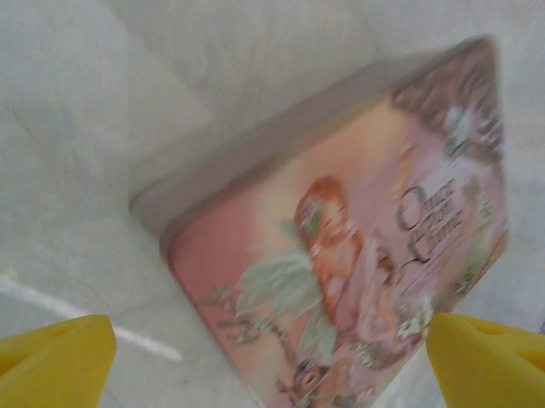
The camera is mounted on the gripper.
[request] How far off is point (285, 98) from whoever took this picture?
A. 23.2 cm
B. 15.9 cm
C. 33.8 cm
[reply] A. 23.2 cm
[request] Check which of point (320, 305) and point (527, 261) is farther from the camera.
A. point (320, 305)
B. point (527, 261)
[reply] B. point (527, 261)
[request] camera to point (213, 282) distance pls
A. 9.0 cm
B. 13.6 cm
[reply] B. 13.6 cm
